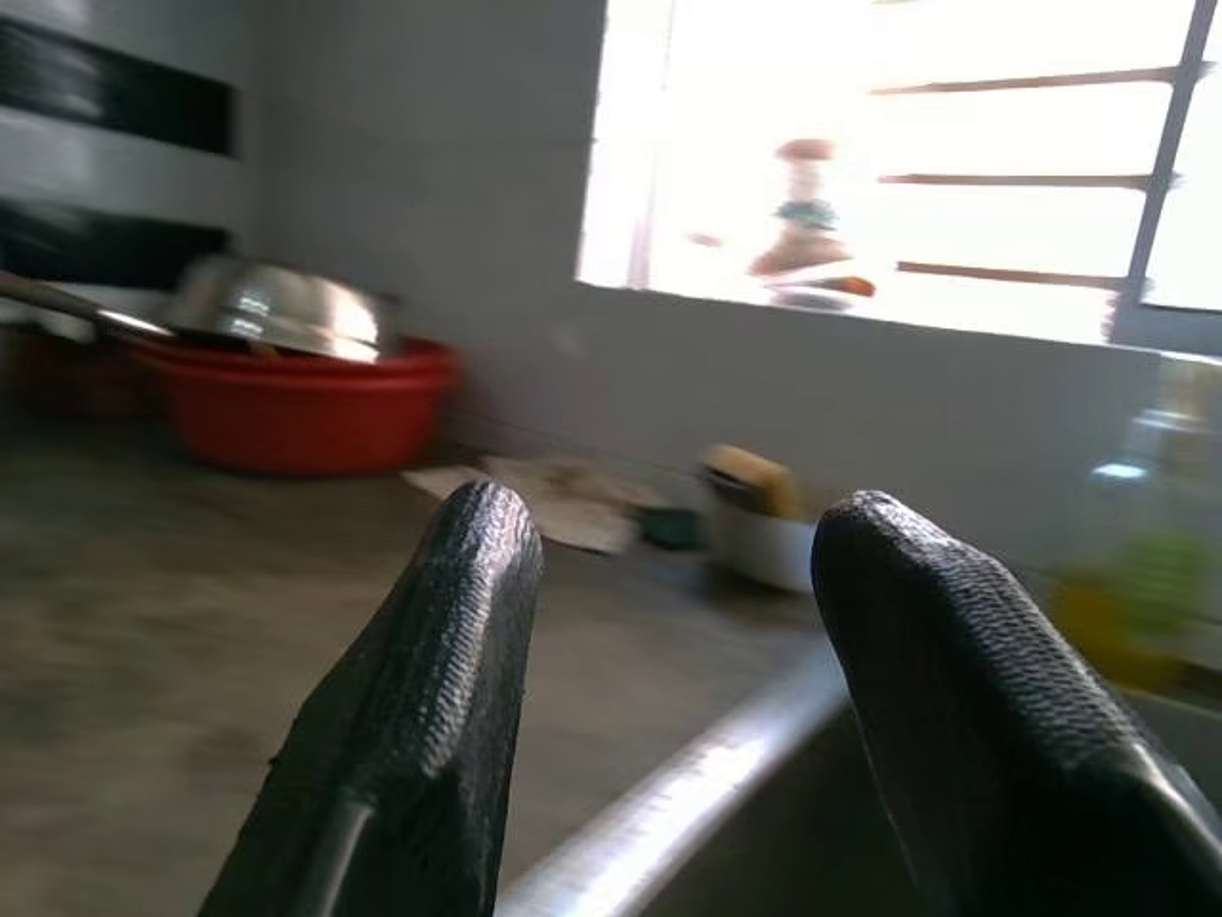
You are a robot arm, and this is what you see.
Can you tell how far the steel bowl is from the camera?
69.9 cm
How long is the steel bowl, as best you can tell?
19.7 cm
